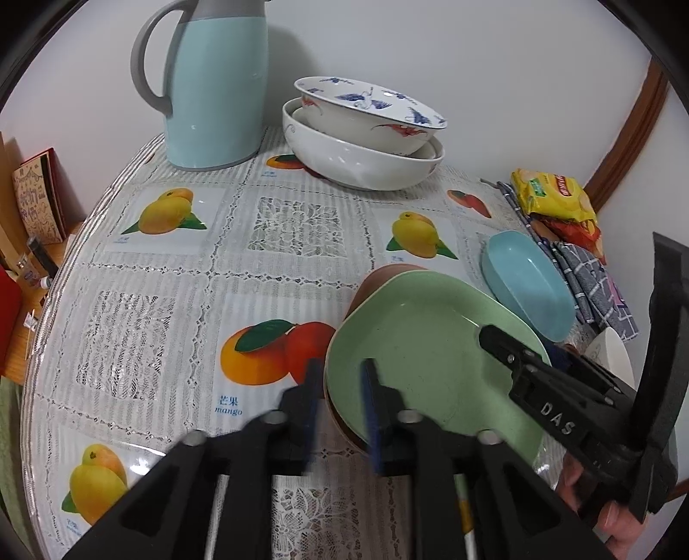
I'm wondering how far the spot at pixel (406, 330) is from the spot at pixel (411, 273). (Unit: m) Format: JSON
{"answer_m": 0.041}
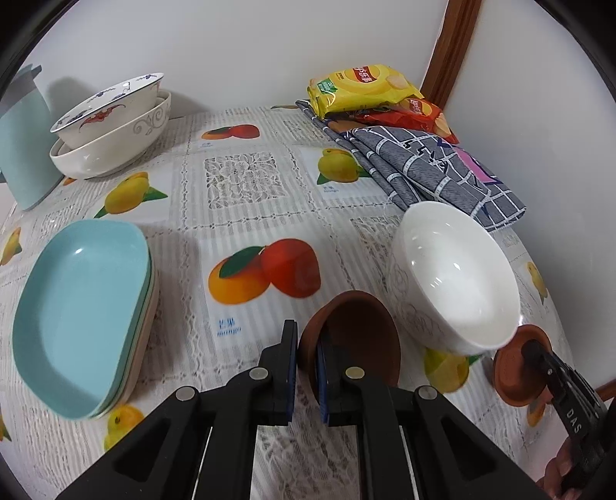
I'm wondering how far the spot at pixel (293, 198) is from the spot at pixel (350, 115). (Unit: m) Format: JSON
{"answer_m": 0.241}
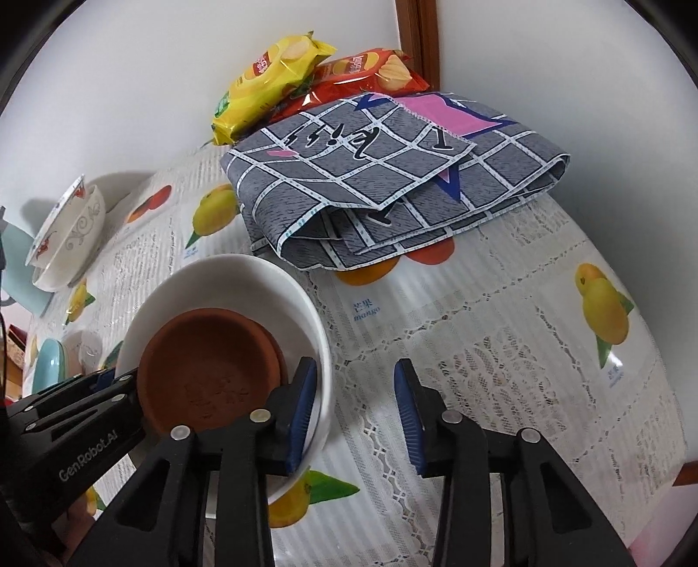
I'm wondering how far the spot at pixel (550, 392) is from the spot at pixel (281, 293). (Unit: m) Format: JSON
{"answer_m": 0.154}
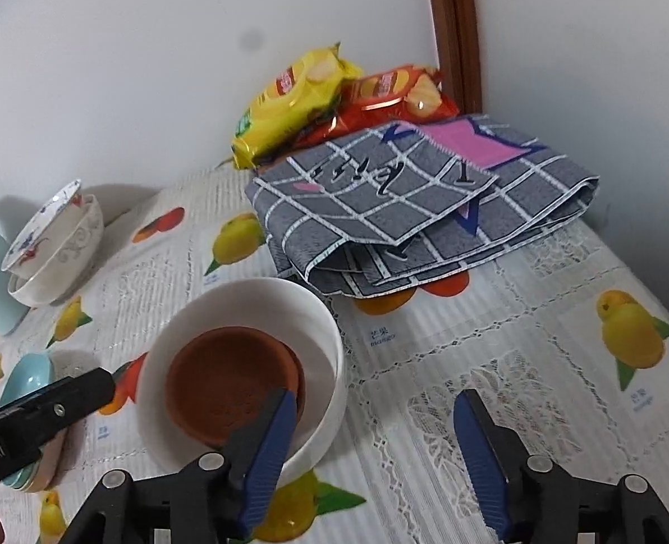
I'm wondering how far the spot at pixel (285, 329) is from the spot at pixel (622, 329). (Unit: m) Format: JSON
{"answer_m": 0.214}
